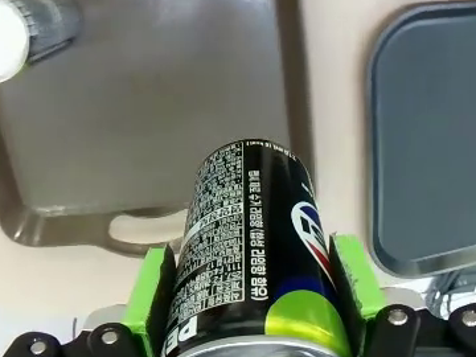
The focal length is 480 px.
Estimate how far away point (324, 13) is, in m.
0.37
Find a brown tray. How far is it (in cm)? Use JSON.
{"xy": [184, 65], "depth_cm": 38.1}
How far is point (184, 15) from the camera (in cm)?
36.6
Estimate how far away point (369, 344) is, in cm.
8.7
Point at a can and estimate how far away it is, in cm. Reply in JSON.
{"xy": [255, 353], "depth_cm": 9.5}
